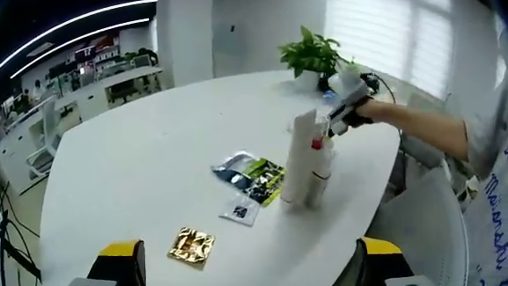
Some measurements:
**What's the small packet at (240, 209)'s width? [m]**
It's about 0.059 m across.

**Who is nearer to the camera, the small packet at (240, 209) or the potted plant at (312, 58)?**
Should be the small packet.

